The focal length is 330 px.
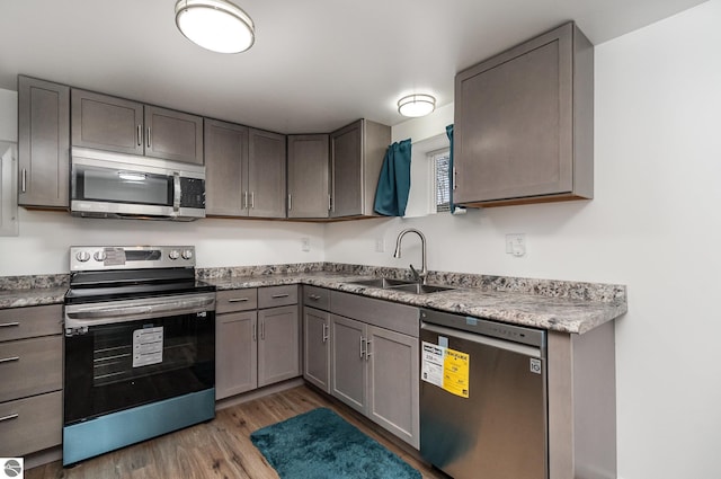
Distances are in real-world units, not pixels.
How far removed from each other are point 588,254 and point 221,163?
104 inches

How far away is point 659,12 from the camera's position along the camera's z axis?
148 cm

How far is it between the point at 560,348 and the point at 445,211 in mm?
1416

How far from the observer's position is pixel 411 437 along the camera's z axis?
1876 mm

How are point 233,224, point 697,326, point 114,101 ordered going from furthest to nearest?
point 233,224 → point 114,101 → point 697,326

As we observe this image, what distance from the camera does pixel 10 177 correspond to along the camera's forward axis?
2.22m

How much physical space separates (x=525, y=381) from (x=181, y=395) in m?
2.09

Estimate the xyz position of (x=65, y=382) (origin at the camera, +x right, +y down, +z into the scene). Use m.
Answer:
(-1.65, 0.80, 1.87)

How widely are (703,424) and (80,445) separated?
308 cm

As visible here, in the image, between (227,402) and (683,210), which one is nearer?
(683,210)

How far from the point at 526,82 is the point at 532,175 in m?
0.47

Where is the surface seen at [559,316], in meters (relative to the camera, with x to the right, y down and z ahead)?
(0.80, 0.31, 1.35)

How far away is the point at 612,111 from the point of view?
65.6 inches

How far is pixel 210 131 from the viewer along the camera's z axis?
2699mm

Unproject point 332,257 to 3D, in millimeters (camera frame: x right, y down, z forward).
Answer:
(-293, 191, 3547)

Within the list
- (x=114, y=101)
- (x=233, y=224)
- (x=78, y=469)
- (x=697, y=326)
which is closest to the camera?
(x=697, y=326)

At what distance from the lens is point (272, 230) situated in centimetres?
334

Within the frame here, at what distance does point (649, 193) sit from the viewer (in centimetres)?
156

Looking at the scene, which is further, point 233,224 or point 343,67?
point 233,224

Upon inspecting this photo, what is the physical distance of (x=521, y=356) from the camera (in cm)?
138

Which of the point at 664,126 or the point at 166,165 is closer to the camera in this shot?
the point at 664,126

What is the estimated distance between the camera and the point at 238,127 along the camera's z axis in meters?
2.85

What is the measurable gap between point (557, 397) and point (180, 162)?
2.72m
